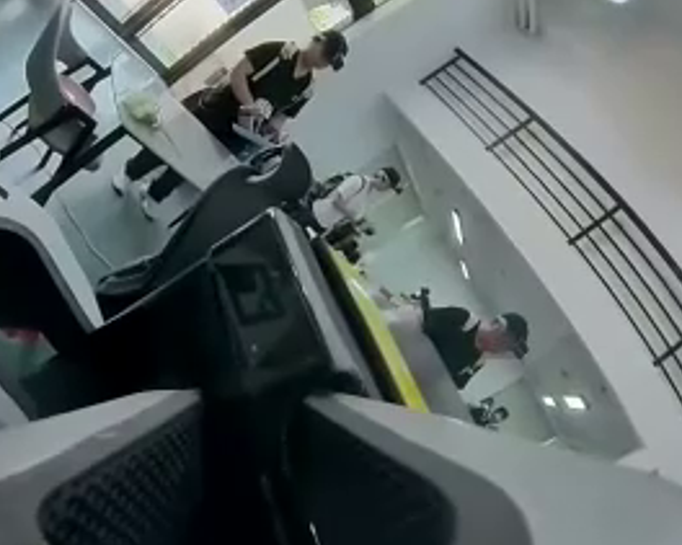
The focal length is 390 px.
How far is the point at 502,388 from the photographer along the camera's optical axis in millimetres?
6635

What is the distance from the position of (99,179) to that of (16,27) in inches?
56.73

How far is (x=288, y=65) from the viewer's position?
1955 mm

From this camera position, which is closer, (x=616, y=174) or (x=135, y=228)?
(x=135, y=228)

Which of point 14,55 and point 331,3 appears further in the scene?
point 331,3

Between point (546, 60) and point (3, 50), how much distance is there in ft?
20.465

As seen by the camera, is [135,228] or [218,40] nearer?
[135,228]

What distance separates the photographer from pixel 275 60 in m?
1.930

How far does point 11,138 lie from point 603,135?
5815 mm

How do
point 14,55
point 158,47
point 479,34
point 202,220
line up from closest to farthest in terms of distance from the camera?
point 202,220 < point 14,55 < point 158,47 < point 479,34

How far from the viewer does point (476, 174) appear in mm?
4780

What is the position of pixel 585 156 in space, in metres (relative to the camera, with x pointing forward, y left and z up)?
(4.403, -3.011, 1.285)

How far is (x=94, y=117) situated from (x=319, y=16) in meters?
4.212

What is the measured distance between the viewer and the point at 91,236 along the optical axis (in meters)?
1.786

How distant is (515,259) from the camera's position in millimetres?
4645

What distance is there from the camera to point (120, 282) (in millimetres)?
1050

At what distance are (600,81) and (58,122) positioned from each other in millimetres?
5996

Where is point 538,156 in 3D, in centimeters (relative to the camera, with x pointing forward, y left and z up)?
(463.9, -250.5, 135.5)

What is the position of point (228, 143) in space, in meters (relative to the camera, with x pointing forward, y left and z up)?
(2.255, 0.686, 0.800)

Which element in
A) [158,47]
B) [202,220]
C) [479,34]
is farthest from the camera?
[479,34]

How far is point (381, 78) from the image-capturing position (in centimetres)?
517.4

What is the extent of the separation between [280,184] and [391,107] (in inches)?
205.11

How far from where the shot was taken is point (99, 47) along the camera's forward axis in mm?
2837
